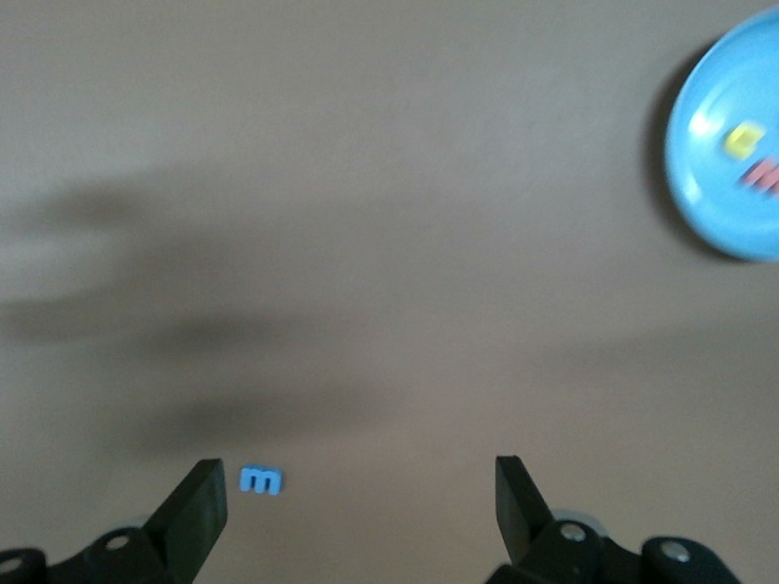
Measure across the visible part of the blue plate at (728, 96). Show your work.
Actual size ≈ 16.7 cm
Edges: (722, 38), (722, 250)
Size in the image = 250 - 38 = 212 px
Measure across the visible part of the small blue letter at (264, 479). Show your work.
Actual size ≈ 3.9 cm
Edges: (240, 477), (281, 482)
Size in the image = √((281 - 240)² + (482 - 477)²) = 41 px
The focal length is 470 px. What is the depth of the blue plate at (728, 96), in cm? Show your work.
Distance from the camera = focal length · actual size / size in the image = 470 · 16.7 / 212 = 37.0 cm
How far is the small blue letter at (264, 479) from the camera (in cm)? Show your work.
Distance from the camera = focal length · actual size / size in the image = 470 · 3.9 / 41 = 44.7 cm
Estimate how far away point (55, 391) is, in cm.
43.3
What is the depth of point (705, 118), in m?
0.392
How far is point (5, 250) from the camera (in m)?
0.413
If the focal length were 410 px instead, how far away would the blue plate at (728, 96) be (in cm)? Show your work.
Distance from the camera = focal length · actual size / size in the image = 410 · 16.7 / 212 = 32.3 cm
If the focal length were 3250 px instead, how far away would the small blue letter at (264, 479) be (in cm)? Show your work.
Distance from the camera = focal length · actual size / size in the image = 3250 · 3.9 / 41 = 309.1 cm
